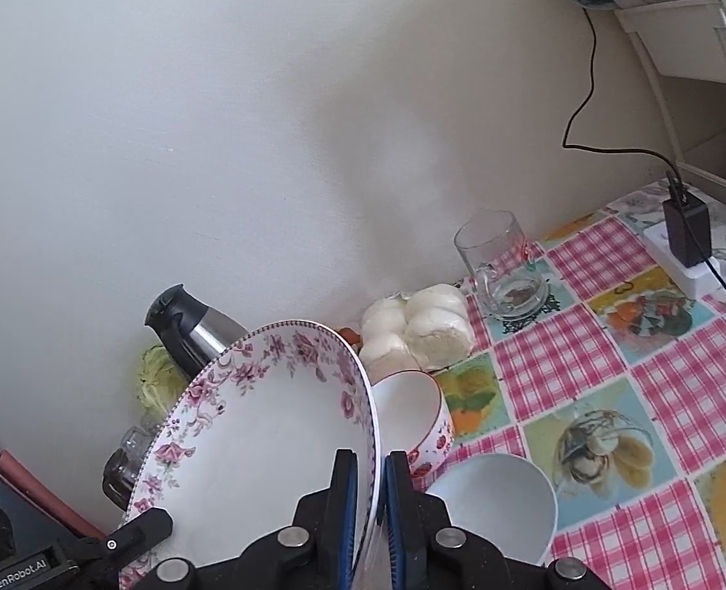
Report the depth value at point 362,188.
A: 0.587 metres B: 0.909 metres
A
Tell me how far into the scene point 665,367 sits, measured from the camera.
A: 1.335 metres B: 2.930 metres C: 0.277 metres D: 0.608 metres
C
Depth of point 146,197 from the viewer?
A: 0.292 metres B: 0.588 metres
B
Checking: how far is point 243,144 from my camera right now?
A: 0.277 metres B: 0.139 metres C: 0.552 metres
C
